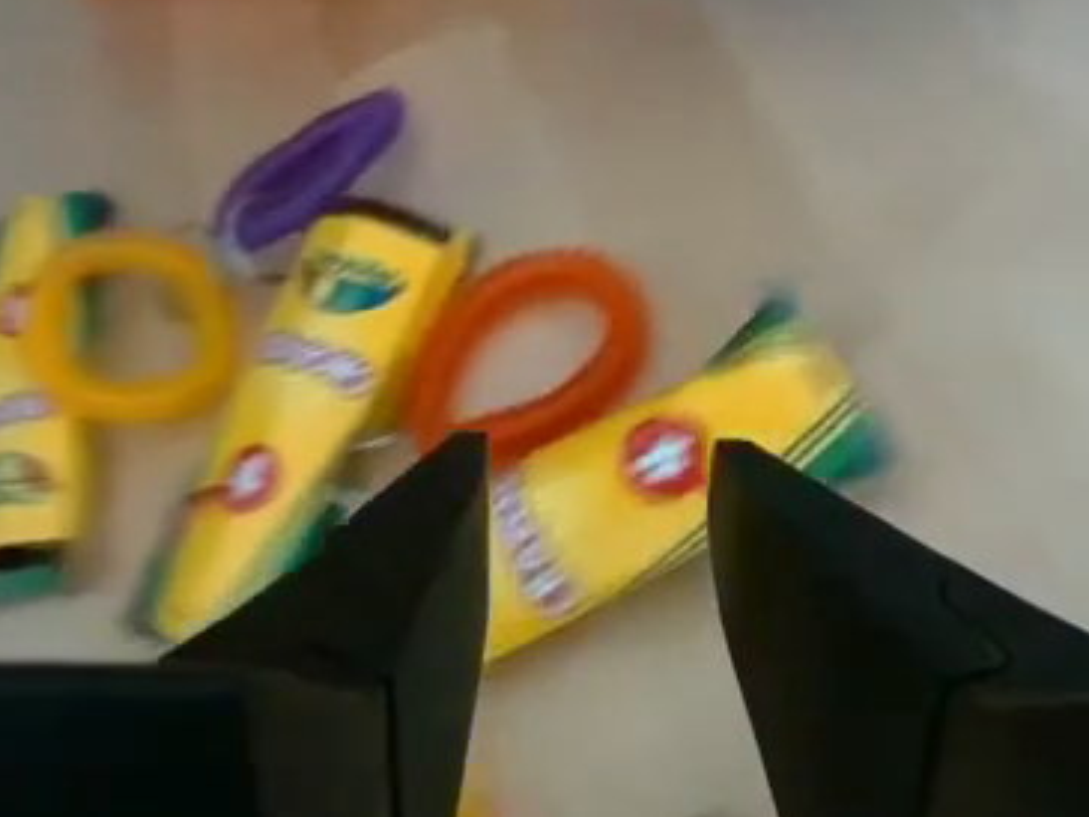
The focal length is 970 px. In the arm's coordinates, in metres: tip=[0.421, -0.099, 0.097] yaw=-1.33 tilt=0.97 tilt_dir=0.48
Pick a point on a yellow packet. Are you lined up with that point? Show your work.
Yellow packet: pixel (601, 502)
Where the gripper would land, going straight down: (704, 641)
Gap right in the image ≈ -0.012 m
Gap up in the image ≈ 0.019 m
Image right, in the arm's axes = (cos(yaw), sin(yaw)) = (cos(-1.33), sin(-1.33)) = (0.238, -0.971)
Image up, in the arm's axes = (-sin(yaw), cos(yaw)) = (0.971, 0.238)
Move = gap right × image right + gap up × image up = -0.012 × (0.238, -0.971) + 0.019 × (0.971, 0.238) = (0.016, 0.016) m
Target = tip + move = (0.421, -0.099) + (0.016, 0.016) = (0.437, -0.083) m
Distance to move = √(0.016² + 0.016²) = 0.023 m
Lined up (within 0.02 m)? 0.023 ≥ 0.02, so no
